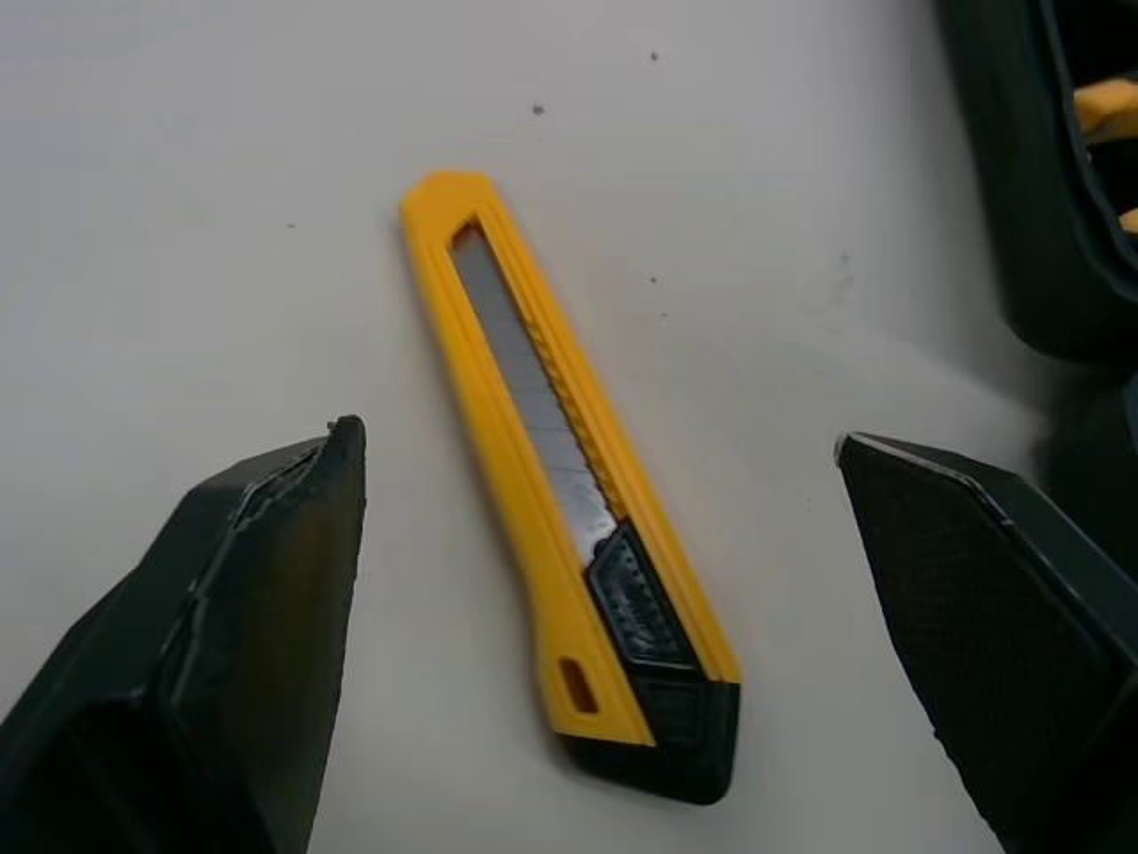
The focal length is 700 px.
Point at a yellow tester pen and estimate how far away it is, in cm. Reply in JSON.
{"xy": [637, 671], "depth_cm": 13.0}
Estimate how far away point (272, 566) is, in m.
0.065
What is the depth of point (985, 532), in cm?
6.8
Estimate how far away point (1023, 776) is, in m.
0.064
